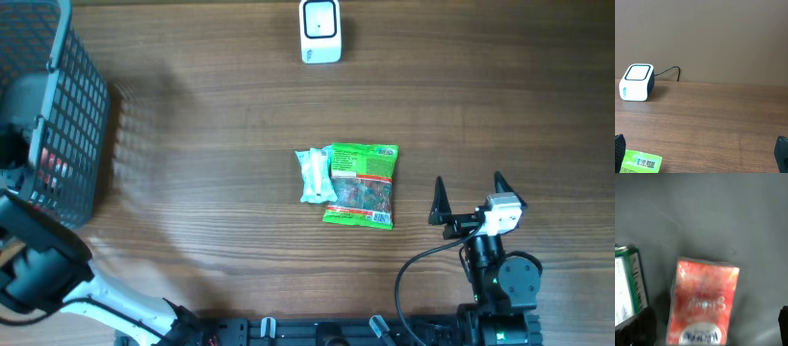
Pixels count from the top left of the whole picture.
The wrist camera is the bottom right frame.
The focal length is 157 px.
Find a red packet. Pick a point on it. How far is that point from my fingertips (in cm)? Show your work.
Where the fingertips would meet: at (717, 315), depth ≈ 9.5 cm
Red packet: at (701, 302), depth ≈ 11.5 cm
Ahead = object depth - fingertip depth = 11.5 - 9.5 = 2.0 cm
Right of the fingertips ≈ -1.2 cm
Down from the fingertips ≈ -0.2 cm
Straight-line distance = sqrt(ahead^2 + right^2 + down^2) = sqrt(2.0^2 + (-1.2)^2 + (-0.2)^2) = 2.3 cm
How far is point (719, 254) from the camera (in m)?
0.157
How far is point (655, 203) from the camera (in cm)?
13.8
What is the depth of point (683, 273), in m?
0.112
